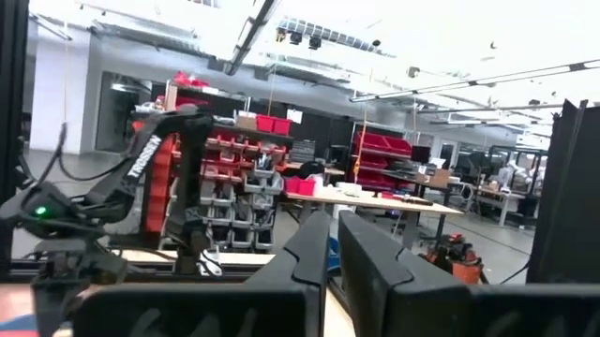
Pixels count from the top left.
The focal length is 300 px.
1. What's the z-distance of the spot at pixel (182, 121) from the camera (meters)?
0.63
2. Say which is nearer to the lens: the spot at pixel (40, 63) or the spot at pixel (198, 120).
spot at pixel (198, 120)
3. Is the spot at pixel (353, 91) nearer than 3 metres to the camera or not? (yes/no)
no
